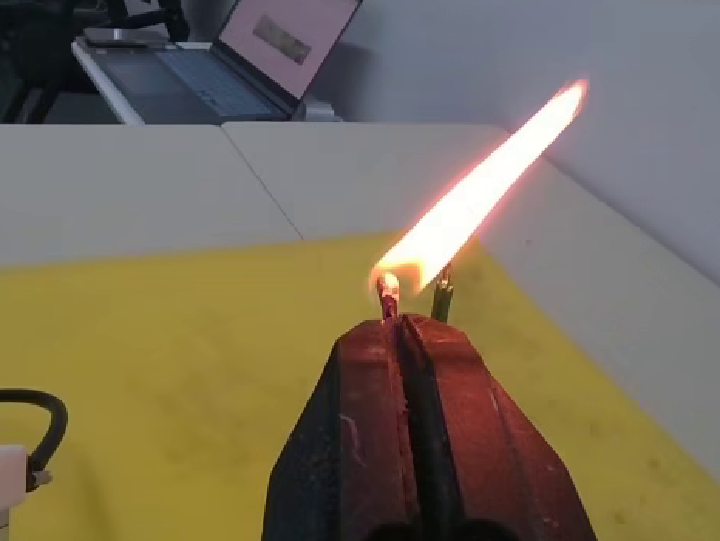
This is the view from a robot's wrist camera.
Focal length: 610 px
how about the spot at pixel (651, 391), is it farther than 670 mm from the camera
nope
how far apart the spot at pixel (502, 393) and the spot at pixel (686, 496)
Tell me briefly.
Somewhere around 333 mm.
How far is the spot at pixel (502, 393) from where the picture was taken? Tell me briefly.
Close to 75 mm.
Please tell me the depth of the spot at pixel (686, 496) as seen from the camera. Answer in a sentence.
The depth is 339 mm.
